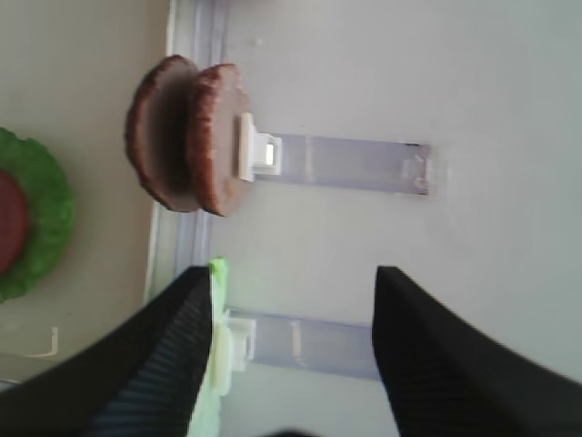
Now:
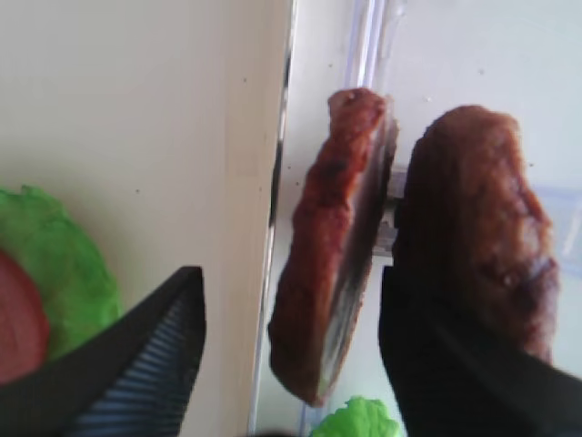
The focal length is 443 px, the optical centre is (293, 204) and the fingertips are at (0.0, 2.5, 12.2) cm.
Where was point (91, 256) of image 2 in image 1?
[59, 176]
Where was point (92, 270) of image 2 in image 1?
[59, 185]
